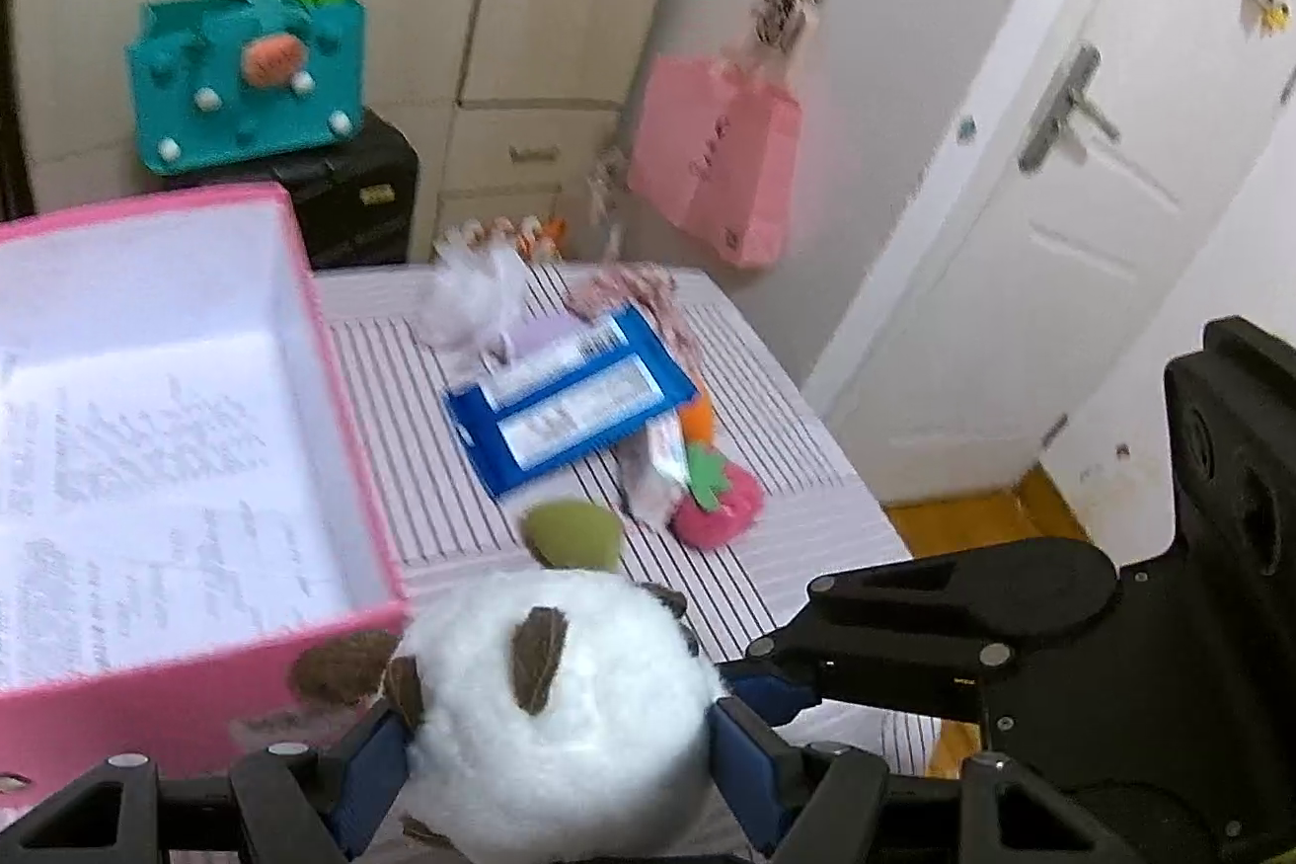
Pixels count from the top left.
Held at the same distance in front of a wrist camera, which would block more of the view, the pink bag at 719,127 or the white plush animal at 554,698? -> The pink bag.
In a horizontally flipped, selfie-style version of this photo, is the teal bag at 252,74 on the left or right? -> Right.
